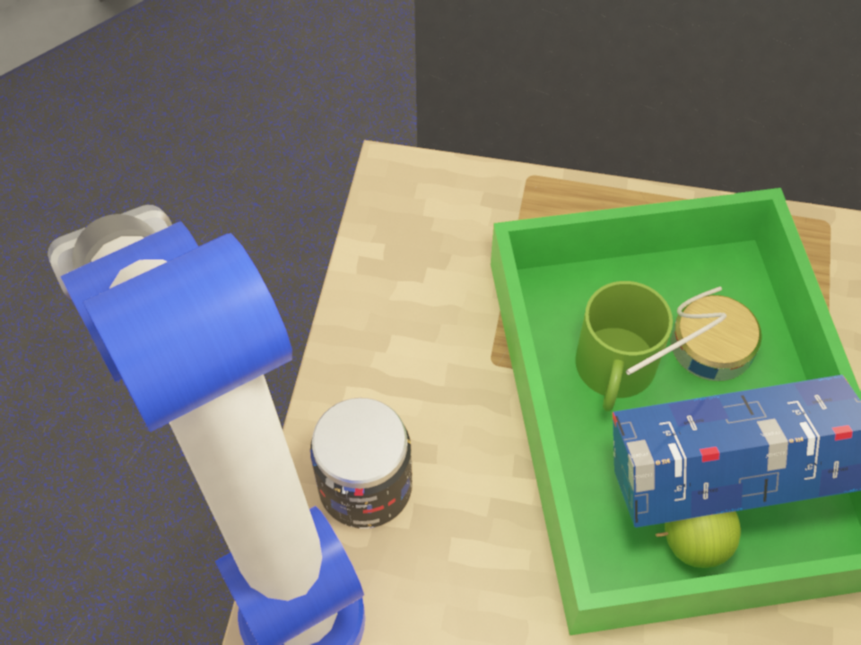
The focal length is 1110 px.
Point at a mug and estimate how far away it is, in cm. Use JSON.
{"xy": [621, 329], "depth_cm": 113.3}
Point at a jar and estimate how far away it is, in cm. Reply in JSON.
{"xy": [362, 462], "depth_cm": 95.0}
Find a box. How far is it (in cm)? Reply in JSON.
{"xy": [738, 450], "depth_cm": 91.6}
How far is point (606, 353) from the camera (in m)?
1.033
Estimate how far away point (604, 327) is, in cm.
113.0
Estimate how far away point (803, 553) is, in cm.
101.4
